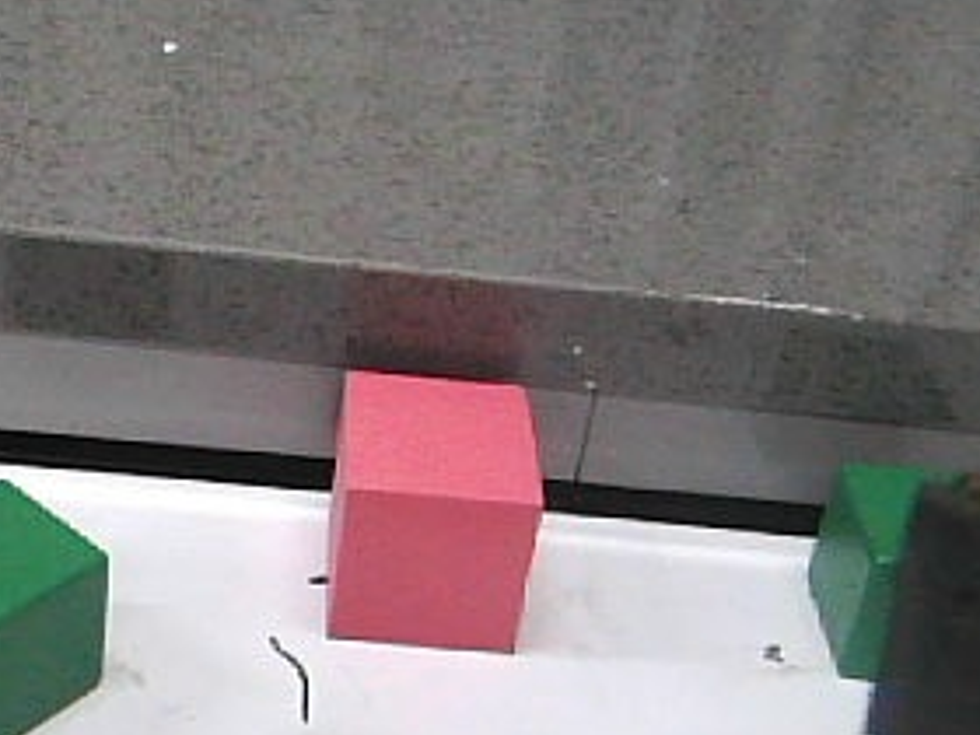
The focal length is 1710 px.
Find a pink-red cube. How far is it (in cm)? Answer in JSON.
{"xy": [435, 491], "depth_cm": 50.5}
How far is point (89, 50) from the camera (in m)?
0.670
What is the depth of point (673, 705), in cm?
52.2
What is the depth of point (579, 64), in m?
0.702
